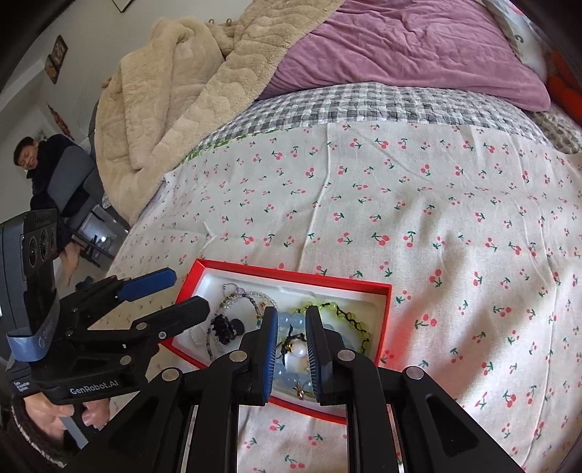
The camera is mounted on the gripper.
Quick one: depth of pixel 468,139? A rough figure will do. Tell me briefly.
Somewhere near 20 cm.
How far off is pixel 261,172 from pixel 294,378? A rough figure will do. Answer in a sentence.
It's about 29 cm.
Please report how much more distance separates the camera from pixel 119,277 than from pixel 424,332. A rough figure will do. Tell me briefly.
About 22 cm further away.
Give me the depth of pixel 294,378. A rough figure will do. Tell me briefly.
Looks like 14 cm.
what depth is pixel 261,172 at
A rough figure will do. Tell me briefly.
33 cm from the camera.
Please report the distance between the lens and pixel 138,137. A rough figure will do. Answer in a sentence.
It's about 50 cm away.
